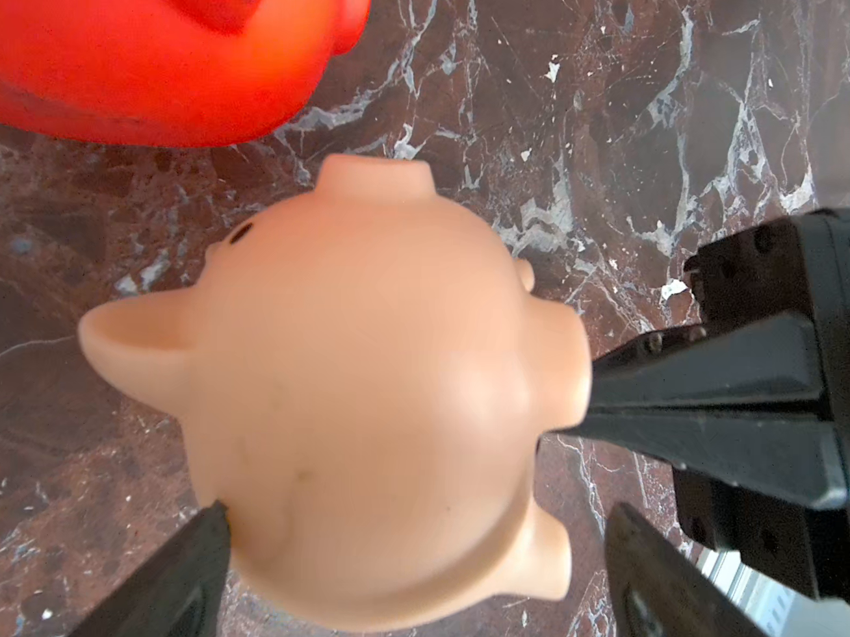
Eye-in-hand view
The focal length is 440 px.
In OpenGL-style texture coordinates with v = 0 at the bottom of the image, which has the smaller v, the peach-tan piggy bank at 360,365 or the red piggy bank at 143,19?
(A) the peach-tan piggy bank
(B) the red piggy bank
A
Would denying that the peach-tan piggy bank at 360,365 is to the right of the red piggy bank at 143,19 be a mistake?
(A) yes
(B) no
A
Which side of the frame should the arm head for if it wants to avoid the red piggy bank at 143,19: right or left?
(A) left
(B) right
B
